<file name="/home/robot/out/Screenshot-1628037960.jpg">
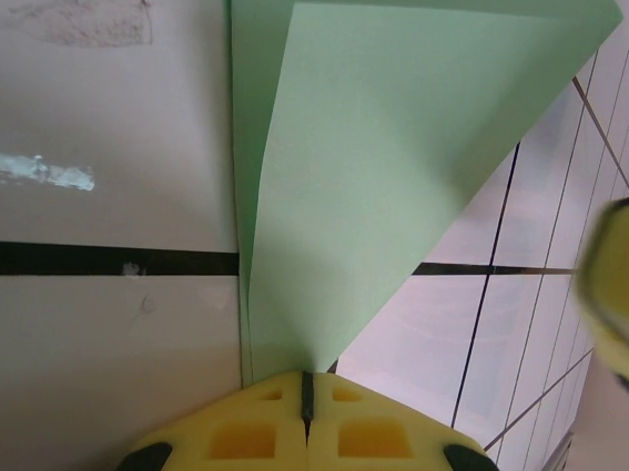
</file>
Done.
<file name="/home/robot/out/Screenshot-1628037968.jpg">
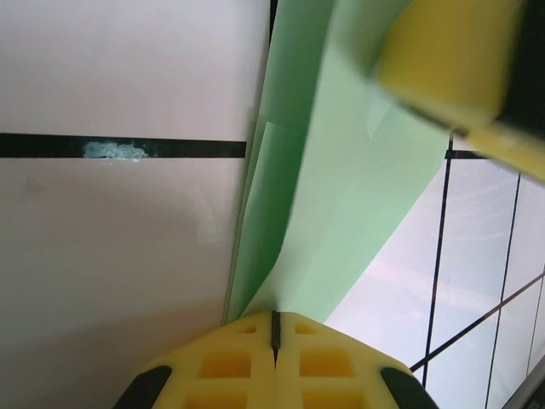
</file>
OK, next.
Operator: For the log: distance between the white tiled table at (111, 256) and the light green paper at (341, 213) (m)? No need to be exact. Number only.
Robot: 0.07
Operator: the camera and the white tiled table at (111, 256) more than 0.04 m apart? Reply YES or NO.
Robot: YES
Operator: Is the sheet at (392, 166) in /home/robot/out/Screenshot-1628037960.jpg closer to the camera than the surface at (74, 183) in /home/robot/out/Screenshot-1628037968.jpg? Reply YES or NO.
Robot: NO
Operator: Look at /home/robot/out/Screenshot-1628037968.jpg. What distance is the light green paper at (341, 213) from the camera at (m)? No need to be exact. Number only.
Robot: 0.11
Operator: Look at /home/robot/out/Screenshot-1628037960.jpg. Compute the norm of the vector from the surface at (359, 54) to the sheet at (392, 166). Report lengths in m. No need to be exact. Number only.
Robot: 0.02
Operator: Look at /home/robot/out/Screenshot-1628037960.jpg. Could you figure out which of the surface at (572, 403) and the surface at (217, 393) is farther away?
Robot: surface at (572, 403)
